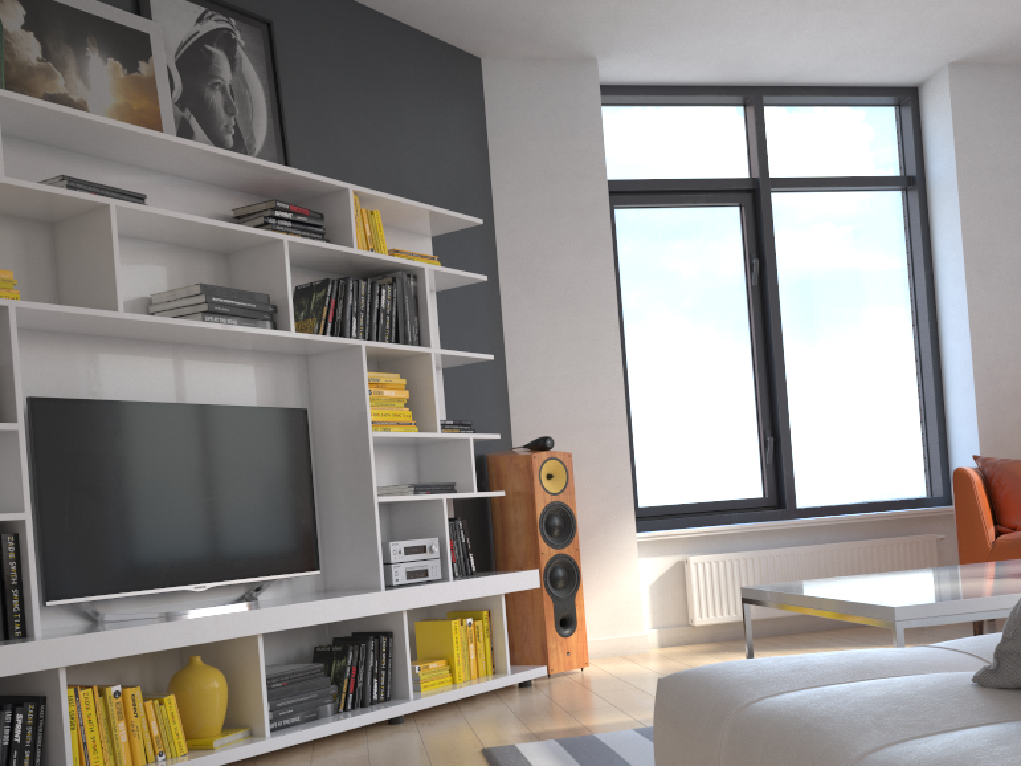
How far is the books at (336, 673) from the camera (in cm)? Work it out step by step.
Edges: (348, 644), (337, 710)
Actual size ≈ 24.4 cm
Apparent size = √((348 − 337)² + (710 − 644)²) = 67 px
Focal length ≈ 1170 px
Distance = focal length × actual size / apparent size = 1170 × 24.4 / 67 = 426.1 cm
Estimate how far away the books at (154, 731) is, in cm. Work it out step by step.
Edges: (147, 699), (162, 763)
Actual size ≈ 19.9 cm
Apparent size = √((162 − 147)² + (763 − 699)²) = 66 px
Distance = focal length × actual size / apparent size = 1170 × 19.9 / 66 = 352.8 cm
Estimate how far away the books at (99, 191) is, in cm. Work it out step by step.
Edges: (46, 178), (146, 201)
Actual size ≈ 32.0 cm
Apparent size = √((146 − 46)² + (201 − 178)²) = 103 px
Distance = focal length × actual size / apparent size = 1170 × 32.0 / 103 = 363.5 cm
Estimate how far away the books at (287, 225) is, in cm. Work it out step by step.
Edges: (238, 220), (325, 235)
Actual size ≈ 33.0 cm
Apparent size = √((325 − 238)² + (235 − 220)²) = 88 px
Distance = focal length × actual size / apparent size = 1170 × 33.0 / 88 = 438.8 cm
